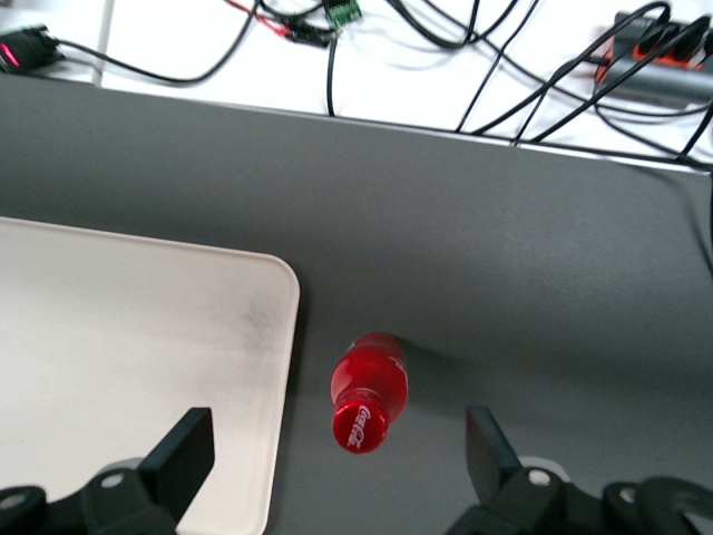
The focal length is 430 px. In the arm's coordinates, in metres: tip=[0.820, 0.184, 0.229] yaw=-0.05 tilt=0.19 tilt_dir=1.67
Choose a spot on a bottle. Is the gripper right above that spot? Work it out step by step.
Bottle: pixel (368, 391)
Spot straight below the gripper: (352, 366)
Gap right in the image ≈ 0.010 m
Gap up in the image ≈ -0.006 m
Image right, in the arm's axes = (cos(yaw), sin(yaw)) = (cos(-0.05), sin(-0.05)) = (0.999, -0.050)
Image up, in the arm's axes = (-sin(yaw), cos(yaw)) = (0.050, 0.999)
Move = gap right * image right + gap up * image up = 0.010 * (0.999, -0.050) + (-0.006) * (0.050, 0.999) = (0.010, -0.006) m
New position = tip + move = (0.820, 0.184) + (0.010, -0.006) = (0.830, 0.178) m
Distance to move = sqrt(0.010^2 + (-0.006)^2) = 0.012 m
Lined up (within 0.02 m)? 0.012 < 0.02, so yes
